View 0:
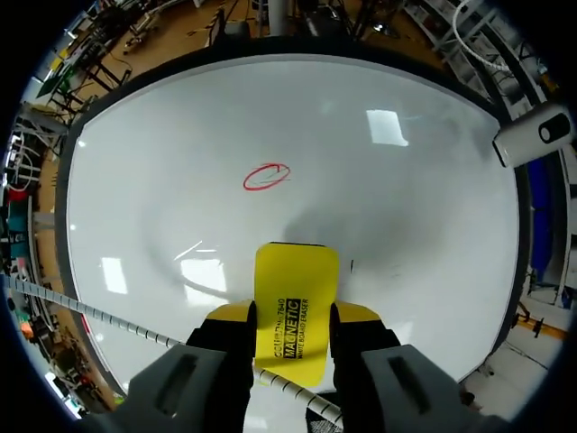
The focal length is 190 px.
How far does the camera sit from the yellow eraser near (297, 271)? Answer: approx. 9.8 cm
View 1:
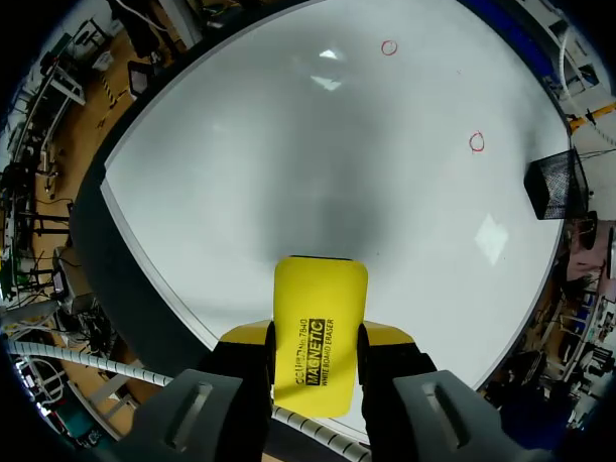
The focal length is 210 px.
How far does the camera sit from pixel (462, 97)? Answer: approx. 17.6 cm
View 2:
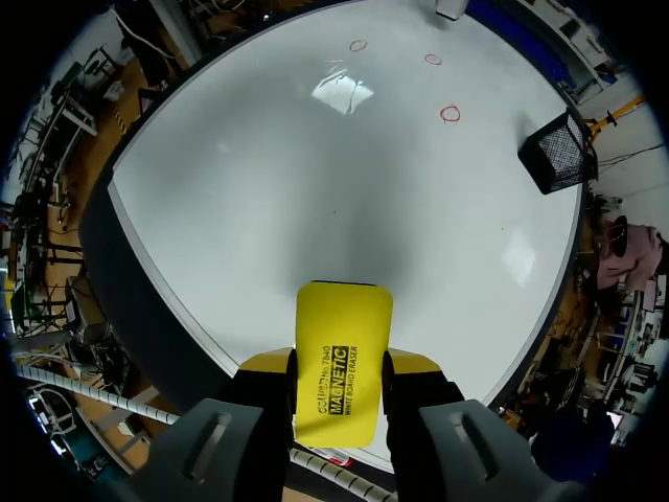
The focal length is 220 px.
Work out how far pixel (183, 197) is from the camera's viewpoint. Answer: approx. 17.6 cm
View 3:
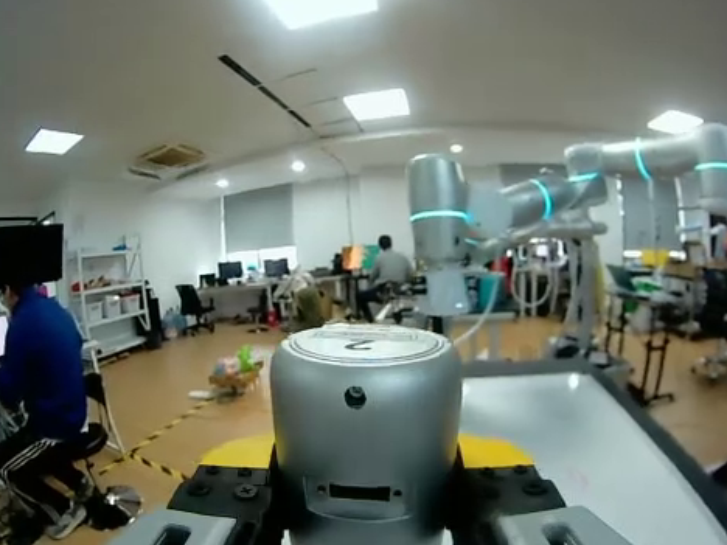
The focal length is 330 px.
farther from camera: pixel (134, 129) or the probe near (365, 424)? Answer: pixel (134, 129)
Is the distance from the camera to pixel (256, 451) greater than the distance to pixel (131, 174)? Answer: no
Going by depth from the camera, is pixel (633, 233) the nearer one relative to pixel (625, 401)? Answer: no
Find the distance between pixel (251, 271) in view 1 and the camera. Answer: approx. 17.2 cm
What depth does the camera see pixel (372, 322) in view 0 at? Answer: approx. 7.4 cm
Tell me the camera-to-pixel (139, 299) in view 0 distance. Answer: approx. 15.4 cm
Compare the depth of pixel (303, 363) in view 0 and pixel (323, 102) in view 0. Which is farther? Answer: pixel (323, 102) in view 0
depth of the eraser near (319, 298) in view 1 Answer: approx. 9.5 cm
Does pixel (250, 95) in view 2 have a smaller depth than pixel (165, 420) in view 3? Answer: yes
